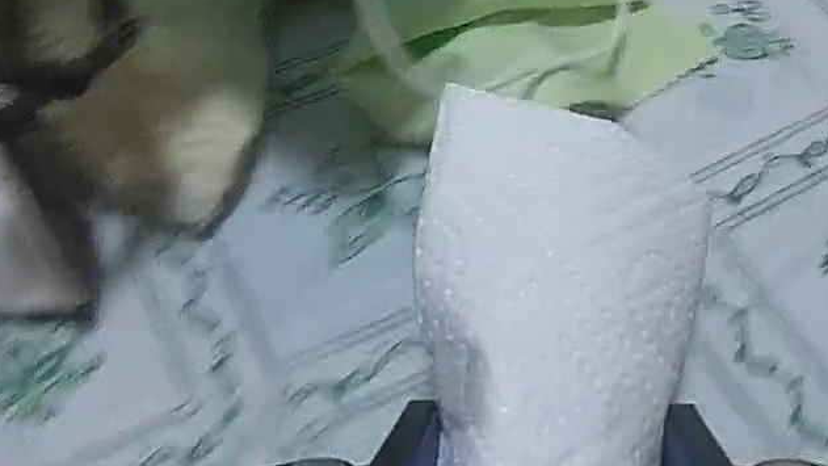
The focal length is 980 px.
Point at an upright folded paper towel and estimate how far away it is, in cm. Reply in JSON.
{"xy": [560, 327], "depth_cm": 14.4}
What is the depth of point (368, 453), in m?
0.187
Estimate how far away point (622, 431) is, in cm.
13.4
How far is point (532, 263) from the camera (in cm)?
15.2
